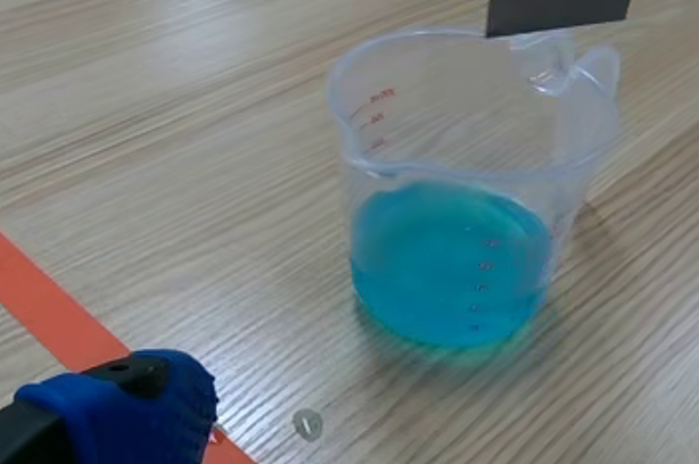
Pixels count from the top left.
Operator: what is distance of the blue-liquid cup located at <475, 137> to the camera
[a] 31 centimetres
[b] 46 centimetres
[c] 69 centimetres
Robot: [a] 31 centimetres
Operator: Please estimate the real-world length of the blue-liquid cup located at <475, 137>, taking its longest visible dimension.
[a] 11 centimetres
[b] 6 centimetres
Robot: [a] 11 centimetres
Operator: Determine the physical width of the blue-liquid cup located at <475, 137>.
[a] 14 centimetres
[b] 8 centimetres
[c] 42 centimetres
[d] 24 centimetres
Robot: [b] 8 centimetres
